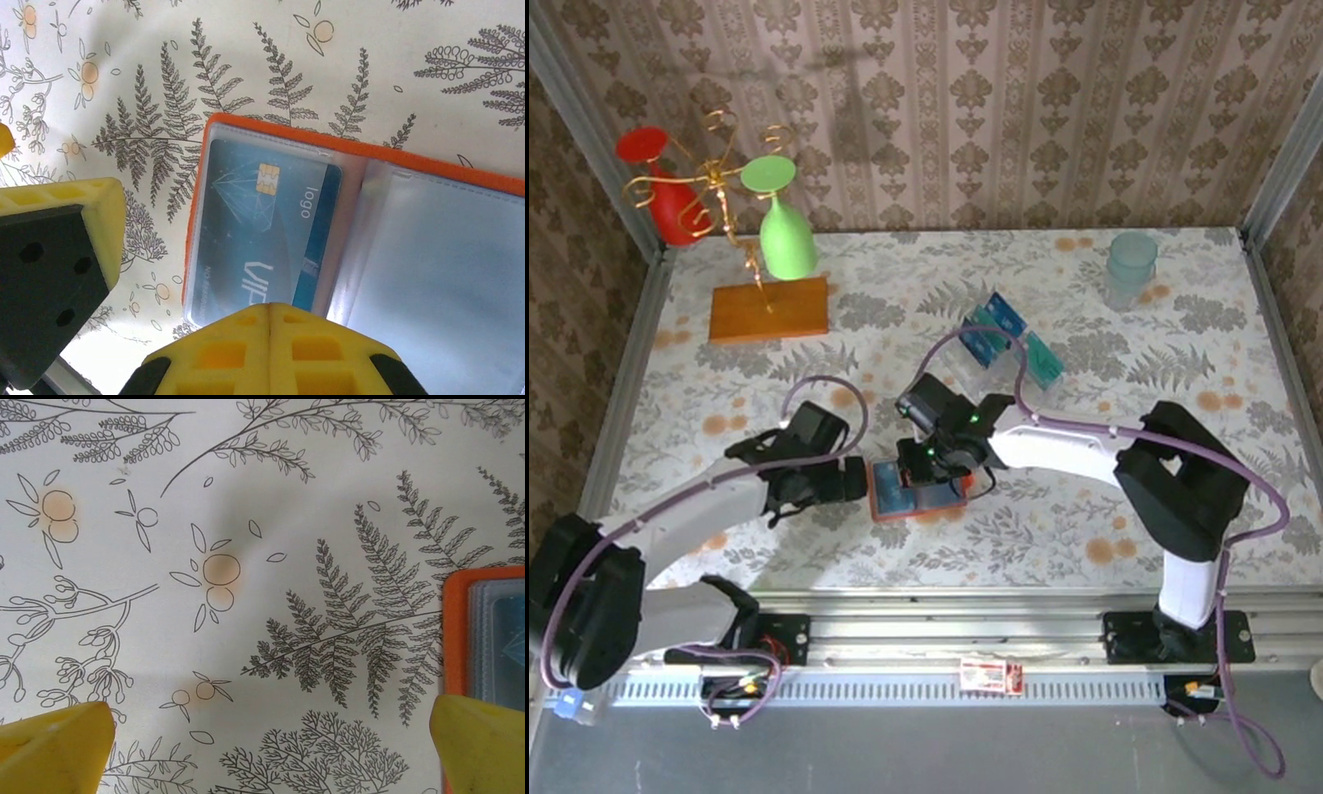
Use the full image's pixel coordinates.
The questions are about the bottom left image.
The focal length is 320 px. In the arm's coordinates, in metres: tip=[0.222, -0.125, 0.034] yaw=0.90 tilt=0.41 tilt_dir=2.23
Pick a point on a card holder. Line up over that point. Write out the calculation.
Card holder: at (455, 637)
Spot straight below the gripper: (264, 688)
Offset right in the picture ≈ 0.071 m
Offset up in the picture ≈ 0.017 m
Picture right, in the arm's axes = (cos(yaw), sin(yaw)) = (cos(0.90), sin(0.90)) = (0.622, 0.783)
Picture up, in the arm's axes = (-sin(yaw), cos(yaw)) = (-0.783, 0.622)
Move = offset right · picture right + offset up · picture up = 0.071 · (0.622, 0.783) + 0.017 · (-0.783, 0.622) = (0.031, 0.066) m
New position = tip + move = (0.222, -0.125) + (0.031, 0.066) = (0.253, -0.059) m
Distance to move = √(0.031² + 0.066²) = 0.073 m
Lined up before moving (within 0.02 m)? 0.073 ≥ 0.02, so no
